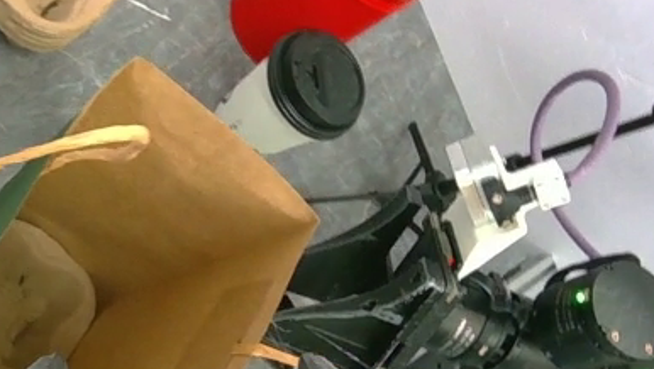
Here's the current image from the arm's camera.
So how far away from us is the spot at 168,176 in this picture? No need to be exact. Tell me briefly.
Roughly 354 mm.

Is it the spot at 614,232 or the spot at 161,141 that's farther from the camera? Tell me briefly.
Probably the spot at 614,232.

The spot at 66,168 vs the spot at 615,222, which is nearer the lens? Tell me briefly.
The spot at 66,168 is closer to the camera.

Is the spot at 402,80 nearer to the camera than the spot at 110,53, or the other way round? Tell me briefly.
The spot at 110,53, by the look of it.

